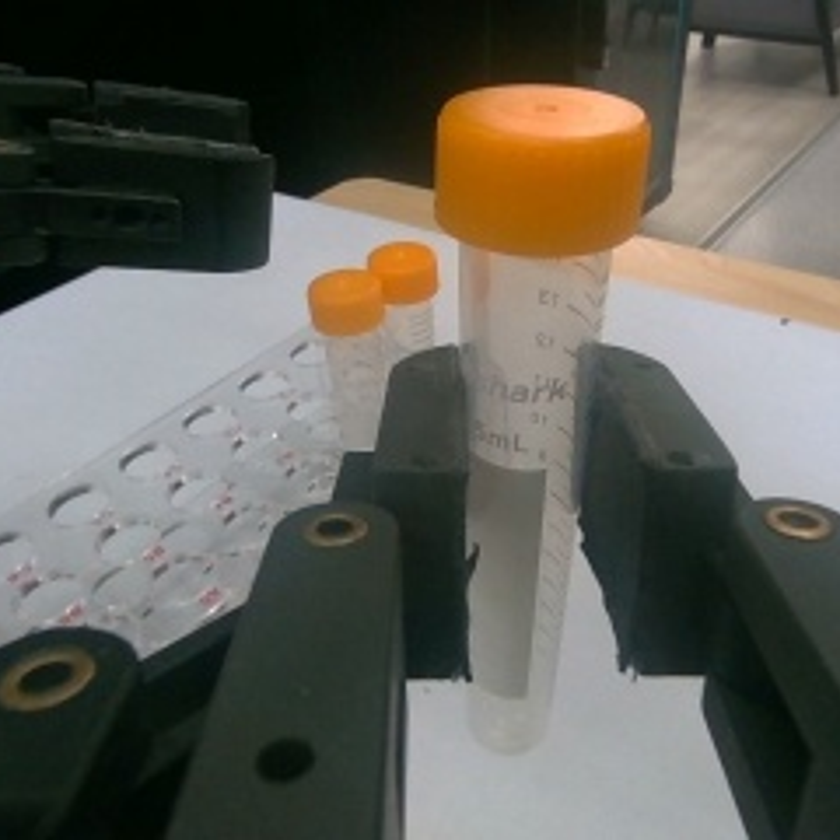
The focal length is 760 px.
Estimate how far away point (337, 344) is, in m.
0.212
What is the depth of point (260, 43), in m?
1.259
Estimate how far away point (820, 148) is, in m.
2.613
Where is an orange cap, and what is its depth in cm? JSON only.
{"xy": [544, 145], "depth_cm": 6.2}
